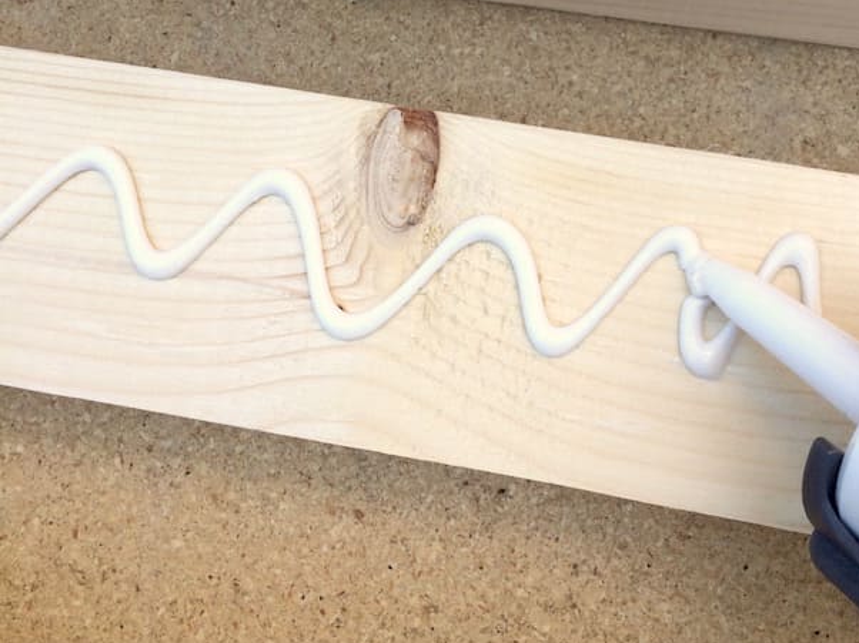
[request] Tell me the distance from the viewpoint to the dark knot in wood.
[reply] around 42.0cm
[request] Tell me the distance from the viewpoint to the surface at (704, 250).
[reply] around 41.2cm
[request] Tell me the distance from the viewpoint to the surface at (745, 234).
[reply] around 41.3cm
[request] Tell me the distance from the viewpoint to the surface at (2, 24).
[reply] around 50.0cm
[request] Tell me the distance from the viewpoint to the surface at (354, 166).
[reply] around 42.2cm
